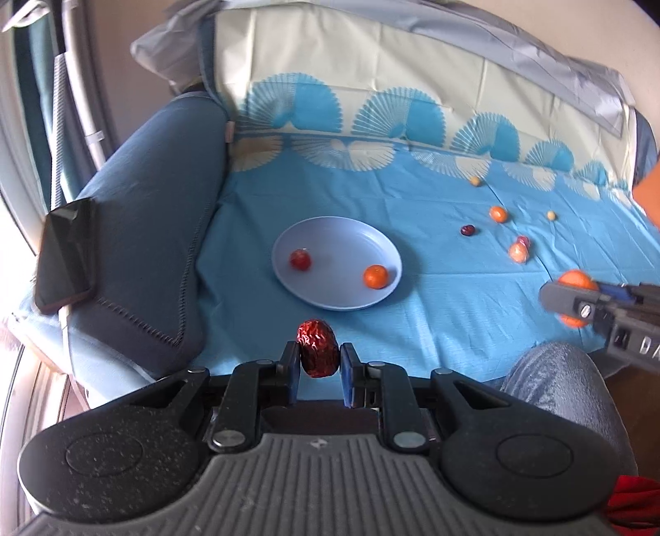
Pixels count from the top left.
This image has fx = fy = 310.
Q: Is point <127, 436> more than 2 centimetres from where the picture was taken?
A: yes
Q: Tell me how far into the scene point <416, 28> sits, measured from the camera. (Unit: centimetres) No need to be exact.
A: The z-distance from the camera to point <416, 28> is 56 centimetres.
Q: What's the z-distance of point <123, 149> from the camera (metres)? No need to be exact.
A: Seen from the camera, point <123, 149> lies at a depth of 0.42 metres.
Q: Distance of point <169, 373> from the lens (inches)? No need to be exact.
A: Point <169, 373> lies at roughly 12 inches from the camera.
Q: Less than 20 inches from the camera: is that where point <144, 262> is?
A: yes
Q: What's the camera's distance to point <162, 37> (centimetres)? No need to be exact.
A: The distance from the camera to point <162, 37> is 49 centimetres.
